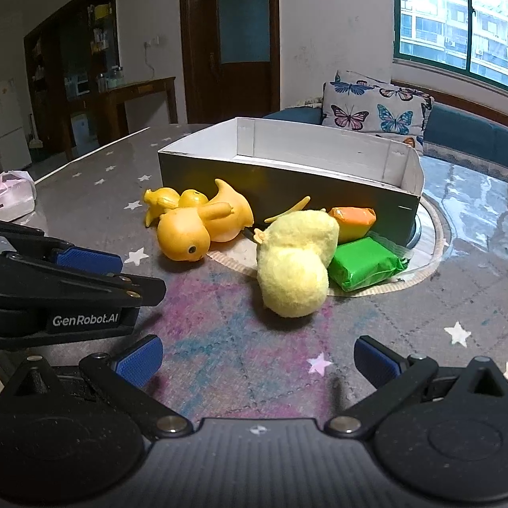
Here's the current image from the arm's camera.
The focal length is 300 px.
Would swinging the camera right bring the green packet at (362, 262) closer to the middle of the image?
yes

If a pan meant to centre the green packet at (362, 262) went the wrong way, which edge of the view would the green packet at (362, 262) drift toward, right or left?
right

